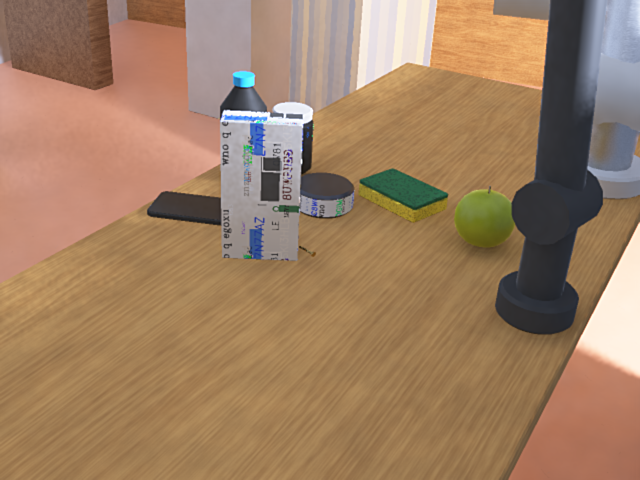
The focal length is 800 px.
Taking depth into account, the can located at 326,195 and the box located at 260,184 are 16.1 centimetres apart.
Of the phone located at 186,208 and the box located at 260,184, the camera is closer to the box.
From the camera's viewpoint, the farther of the spot at pixel 179,77 and the can located at 326,195 is the spot at pixel 179,77.
The sponge located at 403,195 lies at a distance from the spot at pixel 278,158 of about 25.3 centimetres.
